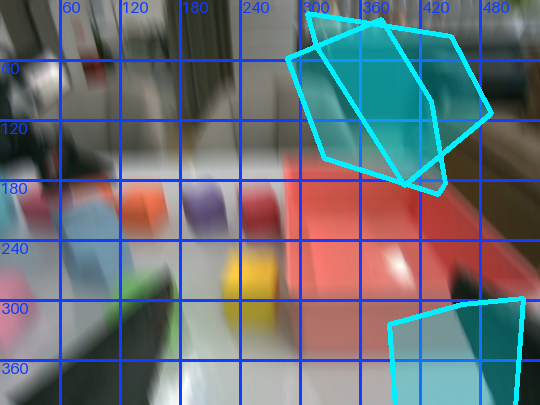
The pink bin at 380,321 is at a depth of 32.9 centimeters.
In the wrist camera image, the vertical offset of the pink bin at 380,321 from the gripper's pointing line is 19.2 centimeters down.
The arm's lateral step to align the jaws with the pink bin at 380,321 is 9.9 centimeters right.
